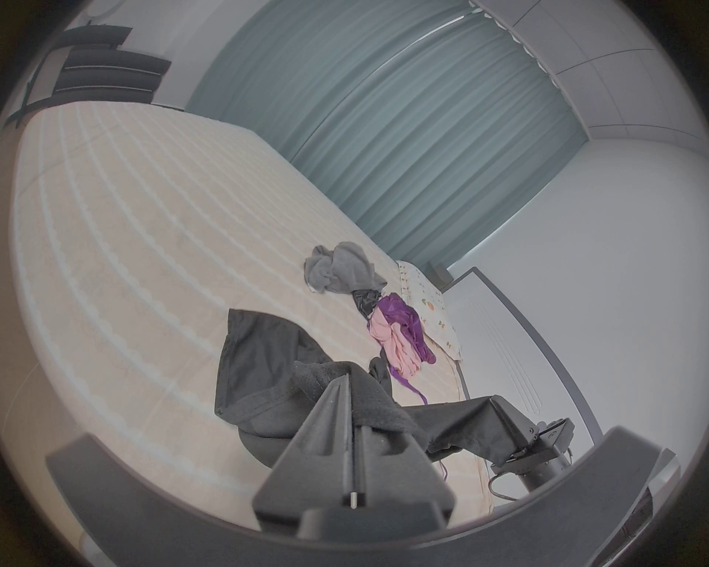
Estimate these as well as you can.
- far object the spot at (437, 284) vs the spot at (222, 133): spot at (437, 284)
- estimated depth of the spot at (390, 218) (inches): 62.3
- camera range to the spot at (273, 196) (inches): 26.1
